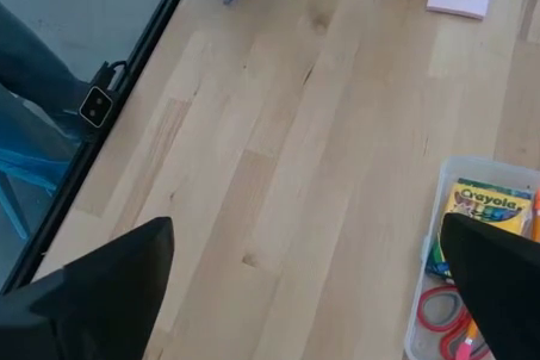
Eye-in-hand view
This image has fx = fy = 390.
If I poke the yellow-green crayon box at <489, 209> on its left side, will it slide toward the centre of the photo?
No
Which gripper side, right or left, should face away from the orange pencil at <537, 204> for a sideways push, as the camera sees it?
Left
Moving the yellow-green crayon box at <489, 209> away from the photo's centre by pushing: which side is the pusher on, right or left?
Left
